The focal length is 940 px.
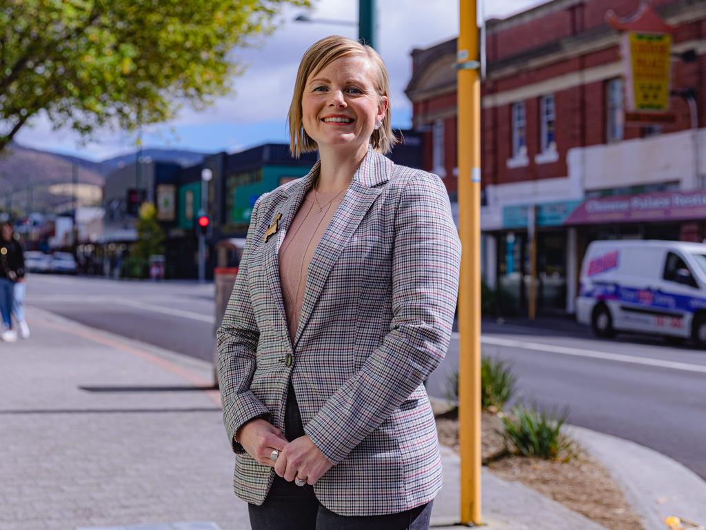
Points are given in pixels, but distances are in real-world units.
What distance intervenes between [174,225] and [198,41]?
185 ft

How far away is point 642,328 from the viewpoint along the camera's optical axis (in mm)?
18109

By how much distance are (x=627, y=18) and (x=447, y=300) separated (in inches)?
866

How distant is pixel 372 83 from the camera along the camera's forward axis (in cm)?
237

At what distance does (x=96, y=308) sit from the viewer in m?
25.2

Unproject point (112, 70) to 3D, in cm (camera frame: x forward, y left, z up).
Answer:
(1375, 353, 286)

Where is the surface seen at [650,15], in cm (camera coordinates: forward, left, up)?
(2197, -697, 584)

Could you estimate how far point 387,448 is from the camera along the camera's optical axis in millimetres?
2156

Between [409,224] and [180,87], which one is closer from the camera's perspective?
[409,224]

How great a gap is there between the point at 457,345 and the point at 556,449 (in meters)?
9.49

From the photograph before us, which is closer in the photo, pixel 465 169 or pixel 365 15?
pixel 465 169

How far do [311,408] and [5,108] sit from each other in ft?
49.6

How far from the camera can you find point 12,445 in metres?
6.56

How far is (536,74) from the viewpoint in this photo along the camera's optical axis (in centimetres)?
2803

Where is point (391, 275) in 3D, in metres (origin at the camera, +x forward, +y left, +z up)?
(2.19, -0.09, -0.02)

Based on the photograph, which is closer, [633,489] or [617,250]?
[633,489]

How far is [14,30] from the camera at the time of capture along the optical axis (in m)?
14.4

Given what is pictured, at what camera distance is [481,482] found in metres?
5.98

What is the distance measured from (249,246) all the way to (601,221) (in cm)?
2226

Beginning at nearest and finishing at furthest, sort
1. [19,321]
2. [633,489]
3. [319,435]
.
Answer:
[319,435] < [633,489] < [19,321]

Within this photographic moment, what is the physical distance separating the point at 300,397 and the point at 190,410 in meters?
6.47

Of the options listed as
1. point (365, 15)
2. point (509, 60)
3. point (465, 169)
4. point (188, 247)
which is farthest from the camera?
point (188, 247)

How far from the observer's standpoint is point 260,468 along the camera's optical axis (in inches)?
89.1
